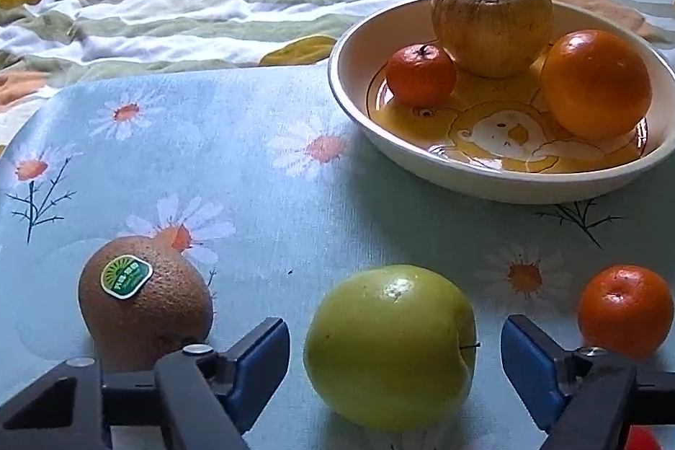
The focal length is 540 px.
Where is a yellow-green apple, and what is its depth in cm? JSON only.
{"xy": [390, 344], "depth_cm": 13.4}
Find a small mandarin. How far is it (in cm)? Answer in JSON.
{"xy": [419, 74], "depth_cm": 27.9}
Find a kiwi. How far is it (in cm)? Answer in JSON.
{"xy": [144, 301], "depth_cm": 17.0}
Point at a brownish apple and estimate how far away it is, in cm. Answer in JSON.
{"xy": [491, 19], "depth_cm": 27.4}
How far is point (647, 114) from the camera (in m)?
0.276
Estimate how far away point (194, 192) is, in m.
0.258
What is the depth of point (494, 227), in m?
0.238
